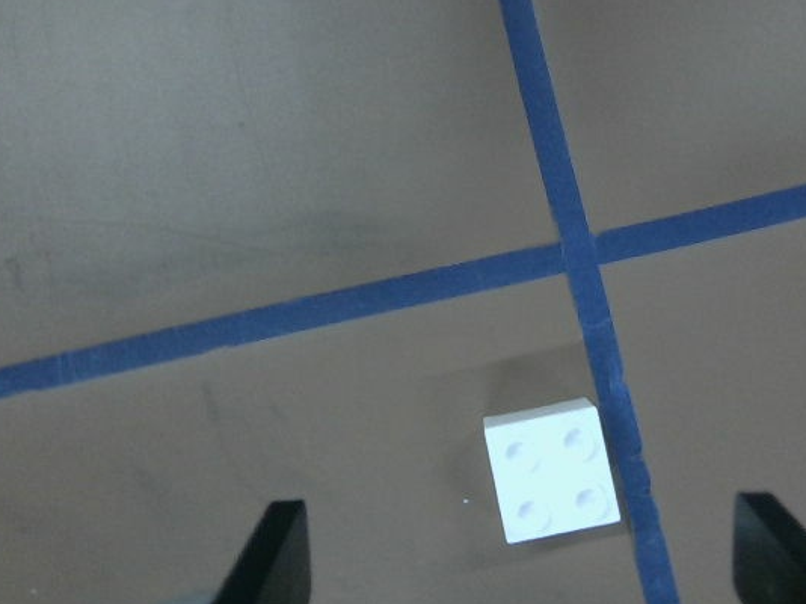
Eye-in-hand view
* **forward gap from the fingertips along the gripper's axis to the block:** 3.5cm.
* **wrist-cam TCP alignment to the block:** Right by 1.1cm, up by 0.1cm.
